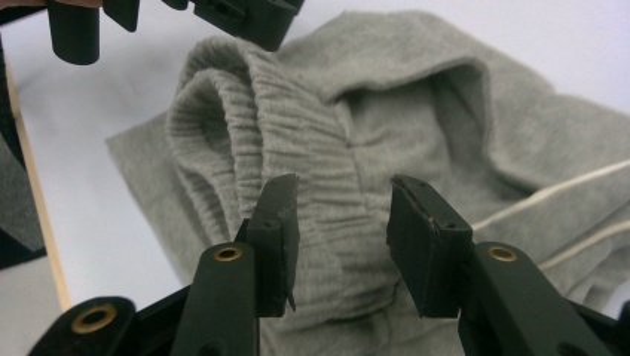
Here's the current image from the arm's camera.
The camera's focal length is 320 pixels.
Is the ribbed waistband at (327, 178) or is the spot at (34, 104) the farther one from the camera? The spot at (34, 104) is more distant.
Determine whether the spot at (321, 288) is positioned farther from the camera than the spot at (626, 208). no
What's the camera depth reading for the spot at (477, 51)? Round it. It's about 21 centimetres away.
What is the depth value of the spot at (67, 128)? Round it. Depth: 21 centimetres.
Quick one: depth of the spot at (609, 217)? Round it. Its depth is about 13 centimetres.
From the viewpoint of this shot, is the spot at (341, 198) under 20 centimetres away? yes
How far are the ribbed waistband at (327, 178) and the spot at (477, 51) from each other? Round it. roughly 15 centimetres
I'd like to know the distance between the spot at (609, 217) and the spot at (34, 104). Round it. Roughly 34 centimetres.
